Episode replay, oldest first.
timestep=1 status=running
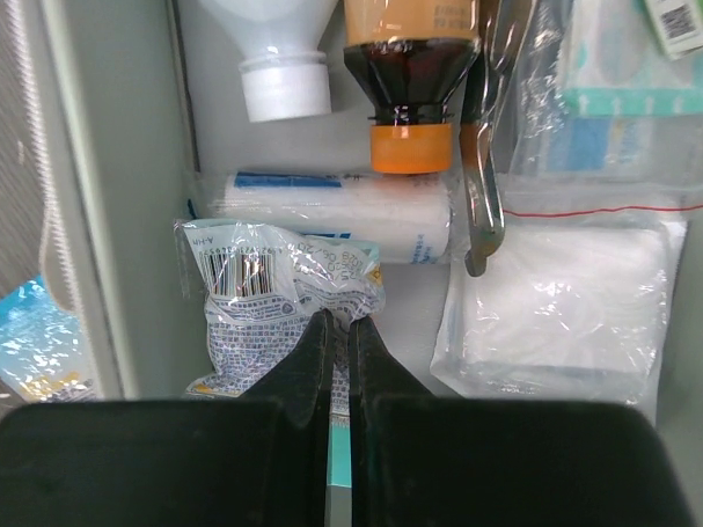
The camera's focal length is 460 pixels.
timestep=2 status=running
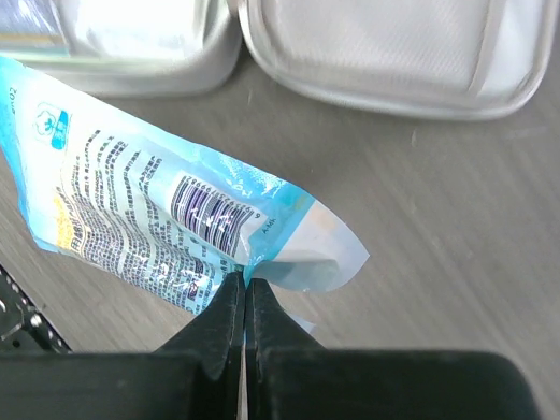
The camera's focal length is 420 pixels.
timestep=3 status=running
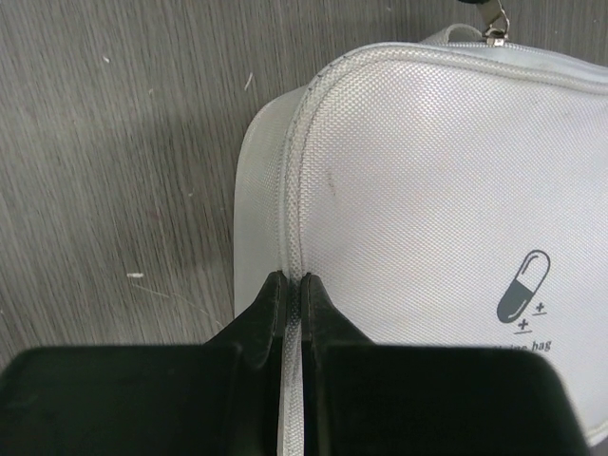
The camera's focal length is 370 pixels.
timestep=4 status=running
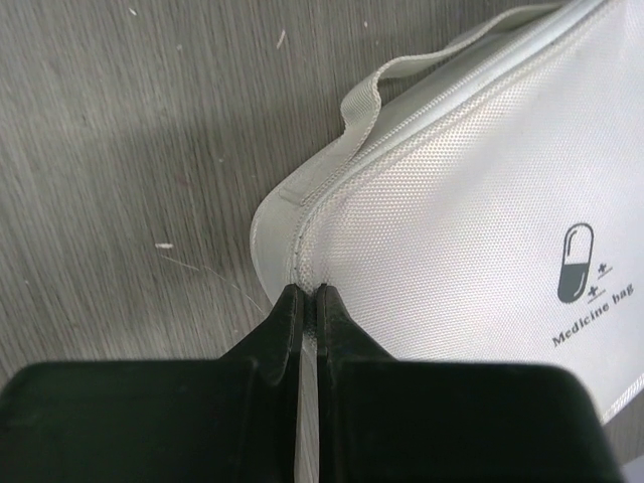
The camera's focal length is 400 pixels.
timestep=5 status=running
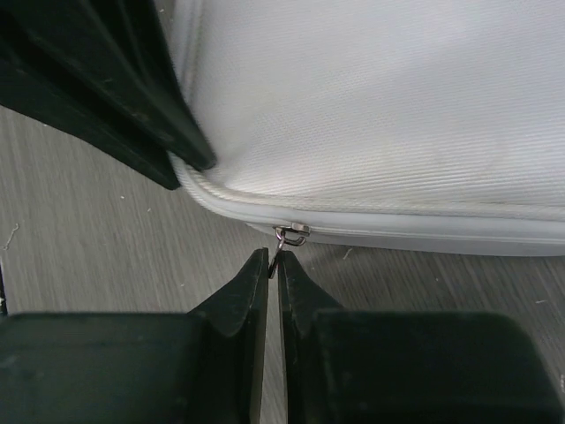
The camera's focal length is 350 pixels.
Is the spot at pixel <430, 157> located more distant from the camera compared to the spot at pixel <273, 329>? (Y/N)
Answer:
N
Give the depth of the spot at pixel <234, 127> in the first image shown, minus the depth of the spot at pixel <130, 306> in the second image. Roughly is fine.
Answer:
-151 mm
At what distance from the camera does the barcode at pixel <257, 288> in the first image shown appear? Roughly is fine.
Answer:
143 mm
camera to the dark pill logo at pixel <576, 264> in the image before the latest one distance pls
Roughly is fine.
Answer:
194 mm
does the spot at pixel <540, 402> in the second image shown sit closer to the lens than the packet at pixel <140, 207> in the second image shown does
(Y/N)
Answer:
N
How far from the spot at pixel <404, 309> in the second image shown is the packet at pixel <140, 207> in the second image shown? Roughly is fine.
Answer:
255 mm
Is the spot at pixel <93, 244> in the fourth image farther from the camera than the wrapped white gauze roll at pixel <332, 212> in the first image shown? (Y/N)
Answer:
Y
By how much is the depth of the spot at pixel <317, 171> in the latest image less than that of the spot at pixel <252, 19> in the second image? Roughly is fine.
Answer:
95 mm
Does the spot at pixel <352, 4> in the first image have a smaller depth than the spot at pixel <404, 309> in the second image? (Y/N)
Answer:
Y
